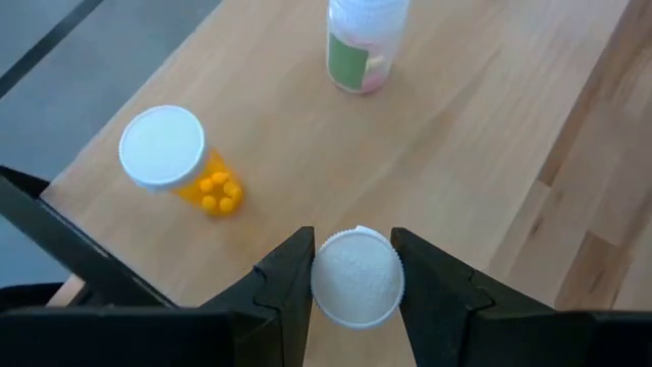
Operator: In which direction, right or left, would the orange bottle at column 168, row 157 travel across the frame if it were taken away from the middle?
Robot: left
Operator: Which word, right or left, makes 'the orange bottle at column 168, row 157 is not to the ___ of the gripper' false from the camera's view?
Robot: left
